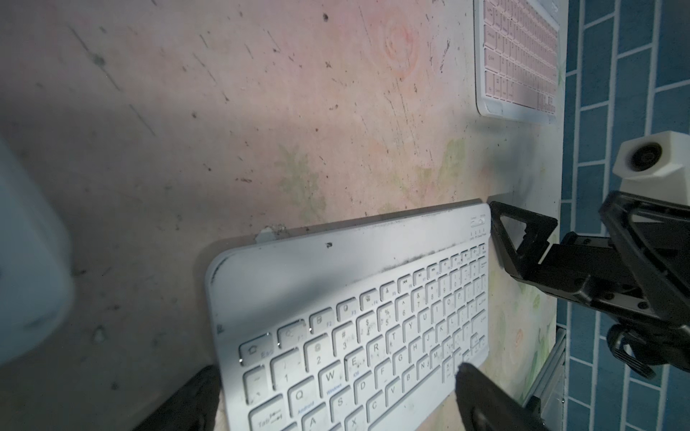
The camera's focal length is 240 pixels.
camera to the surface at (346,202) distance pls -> 13 cm
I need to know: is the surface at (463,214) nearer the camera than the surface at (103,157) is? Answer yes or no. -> no
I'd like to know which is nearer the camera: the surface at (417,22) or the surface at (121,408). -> the surface at (121,408)
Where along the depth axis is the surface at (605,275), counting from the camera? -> 20 cm
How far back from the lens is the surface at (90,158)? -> 7 cm
